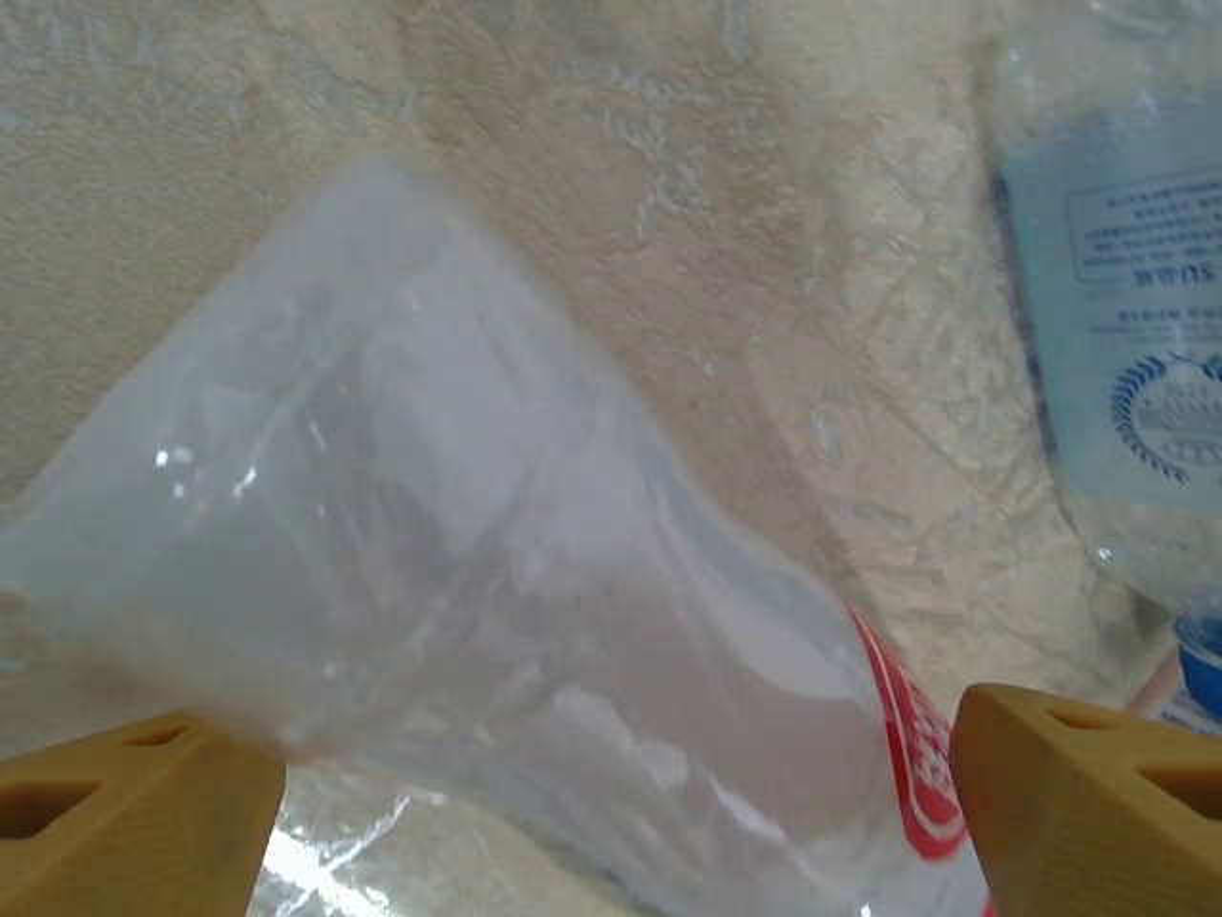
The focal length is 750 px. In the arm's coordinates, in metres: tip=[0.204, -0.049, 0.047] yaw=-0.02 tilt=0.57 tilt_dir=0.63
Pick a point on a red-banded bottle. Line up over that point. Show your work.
Red-banded bottle: pixel (575, 633)
Going straight down, the gripper lands at: (531, 650)
Gap right in the image ≈ 0.007 m
Gap up in the image ≈ 0.002 m
Image right, in the arm's axes = (cos(yaw), sin(yaw)) = (cos(-0.02), sin(-0.02)) = (1.000, -0.020)
Image up, in the arm's axes = (-sin(yaw), cos(yaw)) = (0.020, 1.000)
Move = gap right * image right + gap up * image up = 0.007 * (1.000, -0.020) + 0.002 * (0.020, 1.000) = (0.007, 0.002) m
Goal = tip + move = (0.204, -0.049) + (0.007, 0.002) = (0.211, -0.047) m
Distance to move = sqrt(0.007^2 + 0.002^2) = 0.007 m
Lined up already (within 0.02 m)? 0.007 < 0.02, so yes
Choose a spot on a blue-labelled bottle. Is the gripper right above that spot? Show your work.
Blue-labelled bottle: pixel (1127, 287)
Going straight down, the gripper lands at: (531, 650)
Gap right in the image ≈ 0.102 m
Gap up in the image ≈ 0.059 m
Image right, in the arm's axes = (cos(yaw), sin(yaw)) = (cos(-0.02), sin(-0.02)) = (1.000, -0.020)
Image up, in the arm's axes = (-sin(yaw), cos(yaw)) = (0.020, 1.000)
Move = gap right * image right + gap up * image up = 0.102 * (1.000, -0.020) + 0.059 * (0.020, 1.000) = (0.103, 0.057) m
Goal = tip + move = (0.204, -0.049) + (0.103, 0.057) = (0.307, 0.008) m
Distance to move = sqrt(0.103^2 + 0.057^2) = 0.118 m
Lined up (within 0.02 m)? 0.118 >= 0.02, so no
